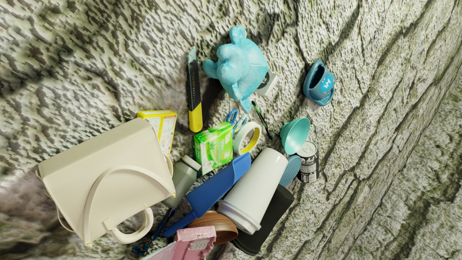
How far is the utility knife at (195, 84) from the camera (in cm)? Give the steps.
Edge pixels: (191, 49), (196, 132)
True size parallel to the image plane: about 16.7 cm
Size in pixels = sqrt((196 - 191)^2 + (132 - 49)^2) = 83 px
Focal length: about 330 px
Distance = focal length * true size / size in pixels = 330 * 16.7 / 83 = 66.4 cm
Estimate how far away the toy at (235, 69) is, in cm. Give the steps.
Edge pixels: (203, 62), (250, 109)
True size parallel to the image plane: about 13.2 cm
Size in pixels = sqrt((250 - 203)^2 + (109 - 62)^2) = 66 px
Distance = focal length * true size / size in pixels = 330 * 13.2 / 66 = 66.0 cm
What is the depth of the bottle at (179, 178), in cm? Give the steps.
Edge pixels: (193, 159), (163, 204)
True size parallel to the image plane: about 11.5 cm
Size in pixels = sqrt((193 - 163)^2 + (204 - 159)^2) = 54 px
Distance = focal length * true size / size in pixels = 330 * 11.5 / 54 = 70.3 cm
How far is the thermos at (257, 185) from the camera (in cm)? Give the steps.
Edge pixels: (287, 159), (233, 223)
True size parallel to the image plane: about 23.0 cm
Size in pixels = sqrt((287 - 233)^2 + (223 - 159)^2) = 84 px
Distance = focal length * true size / size in pixels = 330 * 23.0 / 84 = 90.4 cm
